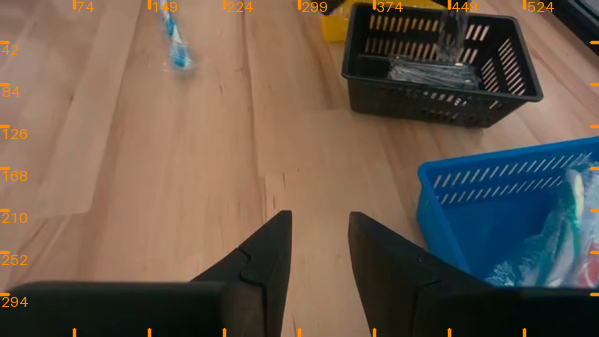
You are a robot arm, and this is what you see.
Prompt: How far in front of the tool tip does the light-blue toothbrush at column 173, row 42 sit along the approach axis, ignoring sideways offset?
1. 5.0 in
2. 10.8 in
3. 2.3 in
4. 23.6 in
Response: 2

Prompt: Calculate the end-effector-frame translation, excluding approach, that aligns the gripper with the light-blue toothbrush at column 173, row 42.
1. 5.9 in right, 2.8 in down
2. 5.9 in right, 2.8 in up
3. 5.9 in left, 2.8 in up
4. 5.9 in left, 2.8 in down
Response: 3

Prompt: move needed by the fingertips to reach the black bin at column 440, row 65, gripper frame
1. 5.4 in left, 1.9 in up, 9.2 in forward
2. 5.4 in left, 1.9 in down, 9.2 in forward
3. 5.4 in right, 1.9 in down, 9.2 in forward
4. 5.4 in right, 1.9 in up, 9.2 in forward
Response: 4

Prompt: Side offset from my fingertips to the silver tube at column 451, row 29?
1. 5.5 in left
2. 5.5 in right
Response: 2

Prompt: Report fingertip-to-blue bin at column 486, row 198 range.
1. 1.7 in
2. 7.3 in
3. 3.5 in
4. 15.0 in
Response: 2

